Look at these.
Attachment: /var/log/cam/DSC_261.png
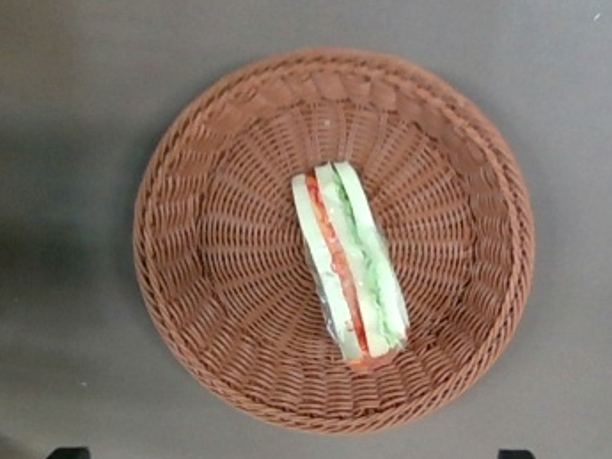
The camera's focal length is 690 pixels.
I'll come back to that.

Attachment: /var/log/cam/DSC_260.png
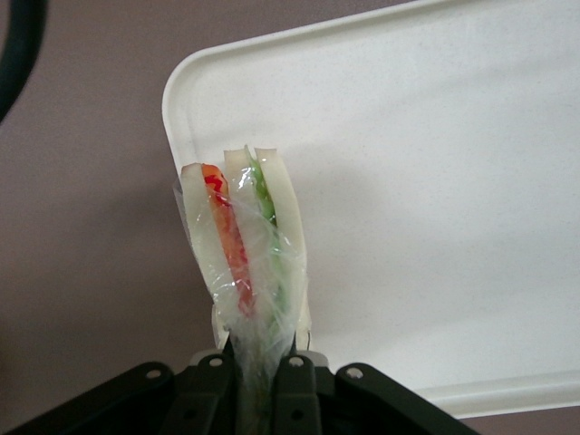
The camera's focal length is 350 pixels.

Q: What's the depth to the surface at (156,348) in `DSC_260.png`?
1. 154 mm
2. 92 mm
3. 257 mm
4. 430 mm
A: 3
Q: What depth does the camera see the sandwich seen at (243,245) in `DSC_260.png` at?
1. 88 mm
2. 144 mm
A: 2
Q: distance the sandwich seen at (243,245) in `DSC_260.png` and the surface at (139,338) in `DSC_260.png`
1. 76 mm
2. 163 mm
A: 2
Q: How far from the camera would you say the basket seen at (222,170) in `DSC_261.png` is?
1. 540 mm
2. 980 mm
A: 1
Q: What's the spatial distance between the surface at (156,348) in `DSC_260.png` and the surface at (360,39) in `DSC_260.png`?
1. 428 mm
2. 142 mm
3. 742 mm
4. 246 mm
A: 4
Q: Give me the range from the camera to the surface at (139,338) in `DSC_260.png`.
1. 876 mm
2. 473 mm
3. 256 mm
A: 3
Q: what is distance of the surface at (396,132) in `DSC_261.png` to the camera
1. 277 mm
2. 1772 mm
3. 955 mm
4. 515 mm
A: 4
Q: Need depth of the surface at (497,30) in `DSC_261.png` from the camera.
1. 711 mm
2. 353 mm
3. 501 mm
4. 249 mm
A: 3
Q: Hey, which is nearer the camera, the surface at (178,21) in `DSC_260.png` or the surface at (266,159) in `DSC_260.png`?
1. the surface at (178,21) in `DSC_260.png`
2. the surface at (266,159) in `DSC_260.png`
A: 2
